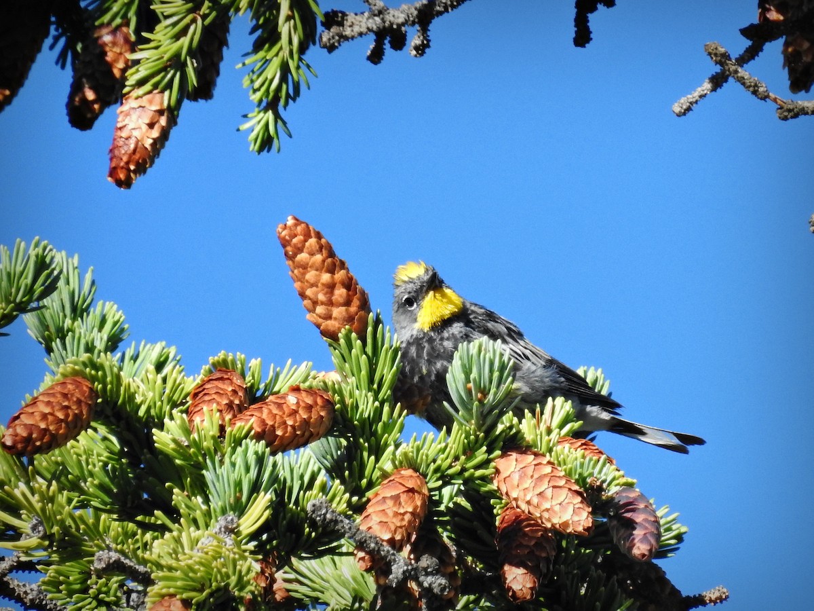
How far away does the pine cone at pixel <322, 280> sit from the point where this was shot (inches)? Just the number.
16.0
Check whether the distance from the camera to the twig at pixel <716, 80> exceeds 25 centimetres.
yep
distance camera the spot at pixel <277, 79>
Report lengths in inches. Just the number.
16.1
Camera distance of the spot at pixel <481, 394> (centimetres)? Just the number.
38.7
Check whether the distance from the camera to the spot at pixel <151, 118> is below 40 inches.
yep
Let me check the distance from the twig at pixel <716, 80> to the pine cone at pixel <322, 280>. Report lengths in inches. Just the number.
6.4
